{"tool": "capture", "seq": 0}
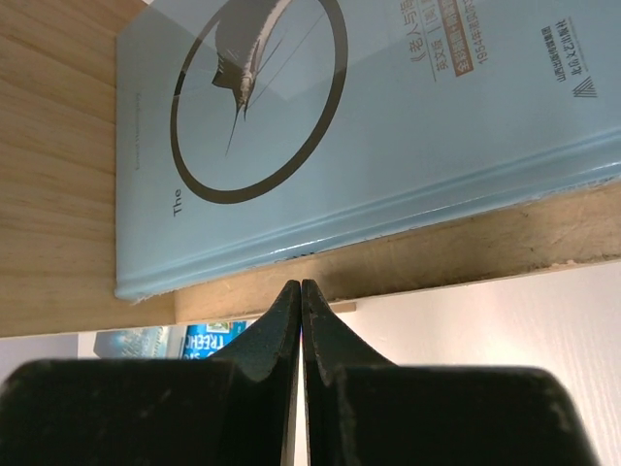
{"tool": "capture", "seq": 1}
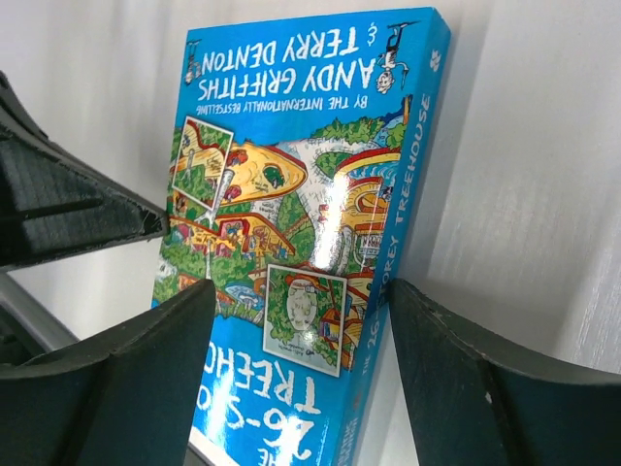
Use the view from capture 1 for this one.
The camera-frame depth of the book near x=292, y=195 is 15.7 centimeters.
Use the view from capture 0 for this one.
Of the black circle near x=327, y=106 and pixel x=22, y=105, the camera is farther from pixel x=22, y=105.
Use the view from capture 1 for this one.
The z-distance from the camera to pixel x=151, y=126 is 26.6 centimeters.
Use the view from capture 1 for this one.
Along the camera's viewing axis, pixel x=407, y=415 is 15.0 centimeters out.
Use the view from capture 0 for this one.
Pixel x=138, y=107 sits 18.9 centimeters from the camera.
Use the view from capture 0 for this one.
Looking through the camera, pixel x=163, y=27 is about 18.8 centimeters away.
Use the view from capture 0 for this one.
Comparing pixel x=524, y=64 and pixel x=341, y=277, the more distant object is pixel x=341, y=277.
